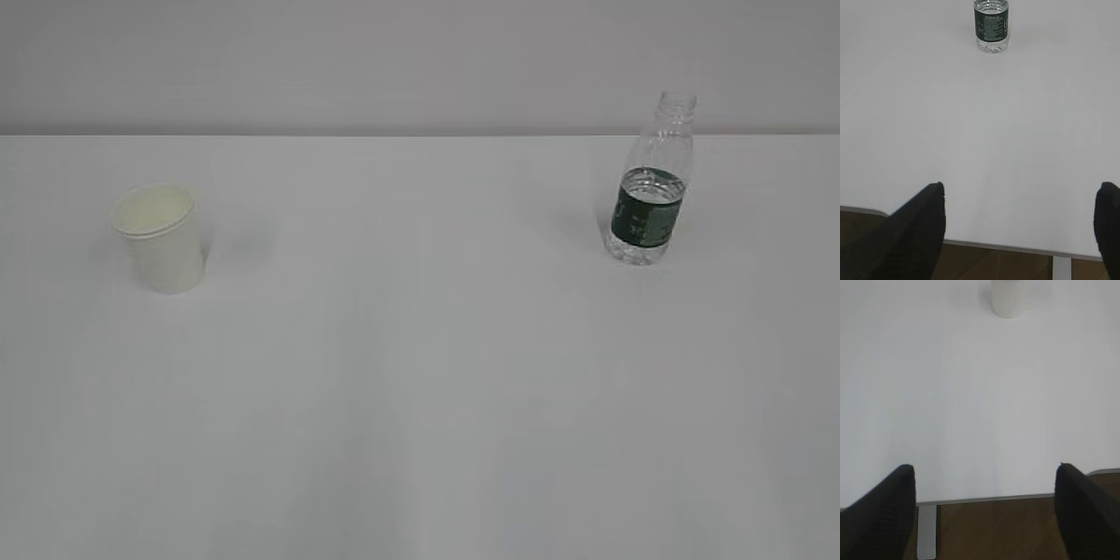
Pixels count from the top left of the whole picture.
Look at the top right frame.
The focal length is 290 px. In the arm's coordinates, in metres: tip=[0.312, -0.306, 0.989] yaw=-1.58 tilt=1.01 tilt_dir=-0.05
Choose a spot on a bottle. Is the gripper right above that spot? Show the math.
Bottle: pixel (991, 27)
Spot straight below the gripper: (1002, 273)
Offset right in the picture ≈ -0.025 m
Offset up in the picture ≈ 0.379 m
Picture right, in the arm's axes = (cos(yaw), sin(yaw)) = (cos(-1.58), sin(-1.58)) = (-0.009, -1.000)
Picture up, in the arm's axes = (-sin(yaw), cos(yaw)) = (1.000, -0.009)
Move = offset right × picture right + offset up × picture up = -0.025 × (-0.009, -1.000) + 0.379 × (1.000, -0.009) = (0.379, 0.022) m
Goal = tip + move = (0.312, -0.306) + (0.379, 0.022) = (0.691, -0.284) m
Length of the move = √(0.379² + 0.022²) = 0.380 m
Lined up (within 0.02 m)? 0.380 ≥ 0.02, so no
